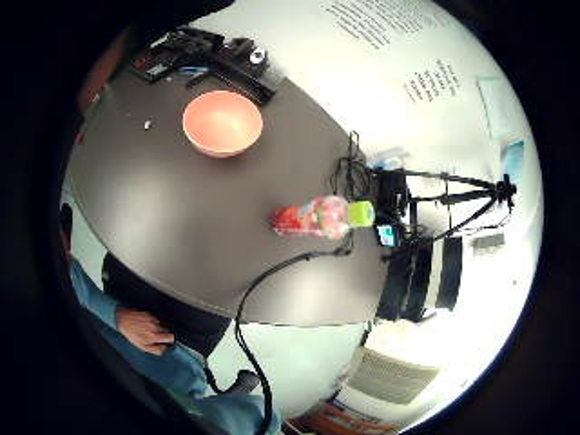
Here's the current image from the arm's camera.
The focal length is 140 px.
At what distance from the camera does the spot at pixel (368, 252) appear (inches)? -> about 20.4 in
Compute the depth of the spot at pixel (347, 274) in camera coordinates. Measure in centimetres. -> about 43.0 cm
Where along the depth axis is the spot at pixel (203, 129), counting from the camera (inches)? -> about 9.0 in
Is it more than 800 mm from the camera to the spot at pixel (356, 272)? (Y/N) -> N
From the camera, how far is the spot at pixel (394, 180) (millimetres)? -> about 577 mm
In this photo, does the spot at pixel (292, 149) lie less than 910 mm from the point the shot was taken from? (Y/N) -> Y
